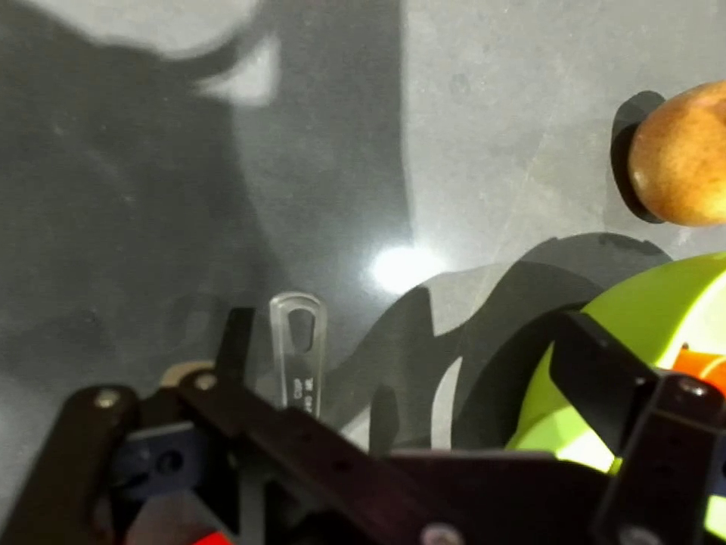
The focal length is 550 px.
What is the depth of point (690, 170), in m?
0.26
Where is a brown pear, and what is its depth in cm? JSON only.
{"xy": [705, 155], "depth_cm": 24.9}
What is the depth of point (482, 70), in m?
0.26
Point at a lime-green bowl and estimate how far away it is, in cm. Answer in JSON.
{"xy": [639, 310], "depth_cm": 19.7}
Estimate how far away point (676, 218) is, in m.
0.28
